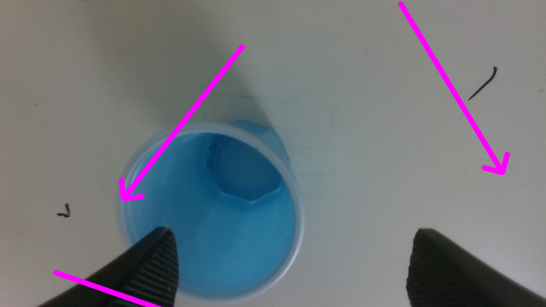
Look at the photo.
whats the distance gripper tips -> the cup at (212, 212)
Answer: about 9.1cm
